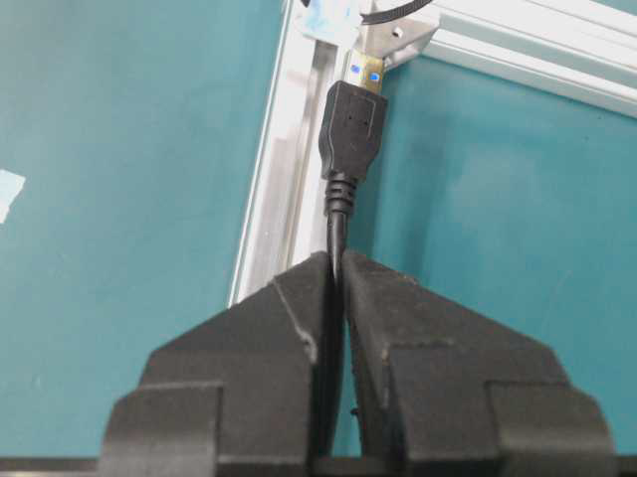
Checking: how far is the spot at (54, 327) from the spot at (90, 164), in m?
around 0.057 meters
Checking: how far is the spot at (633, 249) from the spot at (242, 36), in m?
around 0.183 meters
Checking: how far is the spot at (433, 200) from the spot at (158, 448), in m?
around 0.200 meters
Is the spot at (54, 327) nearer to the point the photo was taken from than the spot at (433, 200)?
yes
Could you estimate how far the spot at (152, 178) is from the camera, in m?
around 0.225 meters
